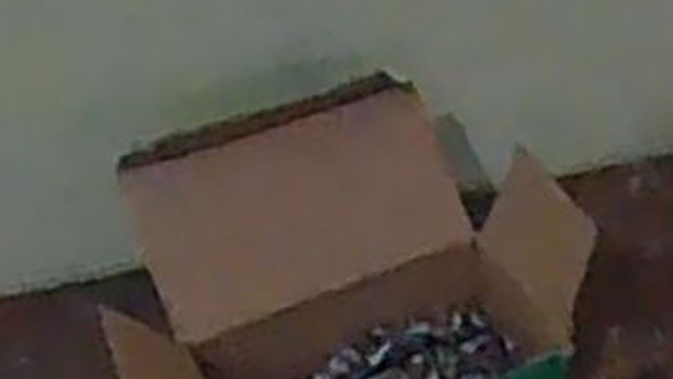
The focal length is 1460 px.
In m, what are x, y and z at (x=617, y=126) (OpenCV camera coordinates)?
(0.125, -0.028, 0.644)

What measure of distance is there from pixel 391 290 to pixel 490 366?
1.91 inches

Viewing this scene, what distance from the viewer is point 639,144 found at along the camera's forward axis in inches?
25.48

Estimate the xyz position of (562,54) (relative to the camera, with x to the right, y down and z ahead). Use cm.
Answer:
(9.8, -5.9, 62.8)

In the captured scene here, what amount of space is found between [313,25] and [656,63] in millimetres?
156

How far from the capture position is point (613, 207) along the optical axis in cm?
61.8

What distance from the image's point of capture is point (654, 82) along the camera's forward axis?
0.638m

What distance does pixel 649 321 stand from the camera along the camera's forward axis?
566 mm

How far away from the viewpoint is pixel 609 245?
0.605 meters

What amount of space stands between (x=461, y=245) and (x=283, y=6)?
118 millimetres

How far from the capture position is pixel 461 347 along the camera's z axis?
0.545 metres

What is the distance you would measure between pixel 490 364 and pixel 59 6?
0.214 m

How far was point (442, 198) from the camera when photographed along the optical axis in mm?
557

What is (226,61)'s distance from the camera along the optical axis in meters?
0.582

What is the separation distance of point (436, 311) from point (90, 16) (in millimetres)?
176

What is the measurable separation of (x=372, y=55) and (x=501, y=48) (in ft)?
0.188

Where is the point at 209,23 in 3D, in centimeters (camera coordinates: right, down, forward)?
(-4.9, -6.5, 57.4)

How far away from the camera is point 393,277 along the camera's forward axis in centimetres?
55.4
